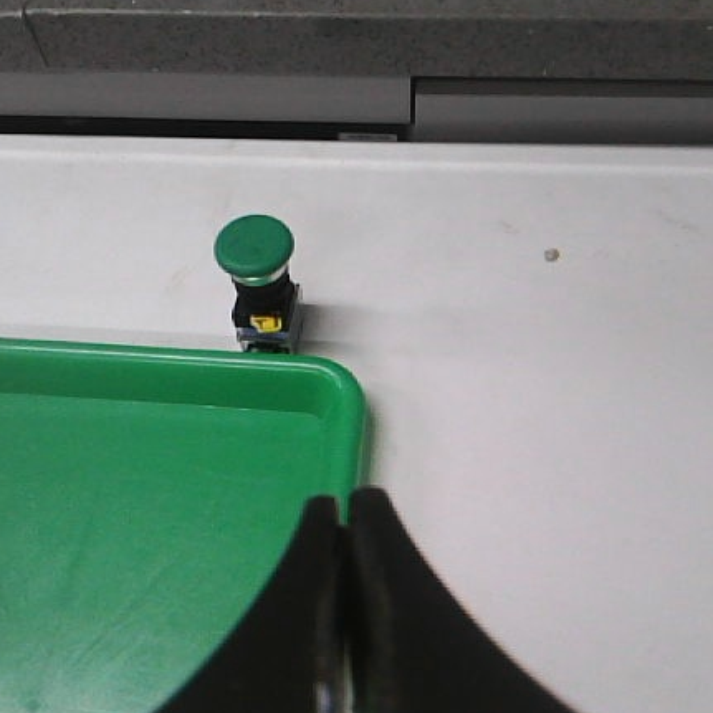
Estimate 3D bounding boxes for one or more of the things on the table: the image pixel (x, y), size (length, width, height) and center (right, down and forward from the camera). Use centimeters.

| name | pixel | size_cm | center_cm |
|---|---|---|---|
| black bottle with green cap | [257, 250] | [3.7, 3.5, 7.8] | [-4.7, -2.9, 41.6] |

